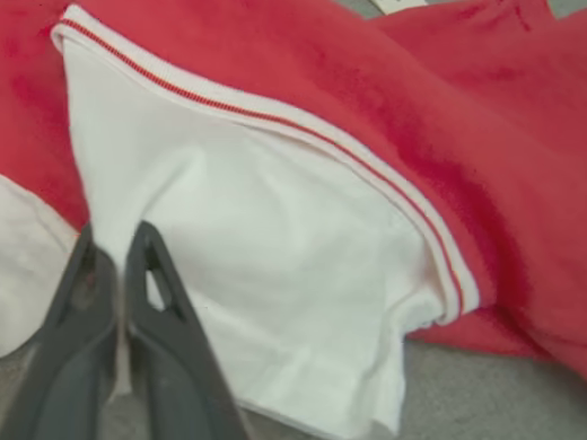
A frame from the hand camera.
Input: Could you tell me how far apart the spot at (x=146, y=114) and the spot at (x=371, y=314) really are, in cm? A rough figure will do.
Output: 8
Input: Could you tell me how far apart the spot at (x=334, y=188) and the spot at (x=428, y=379) really are, in cm? A rough figure will do.
Output: 8
Input: Could you tell me how far apart the spot at (x=320, y=237) and the spot at (x=555, y=199) really are, in cm? A rough figure will do.
Output: 9
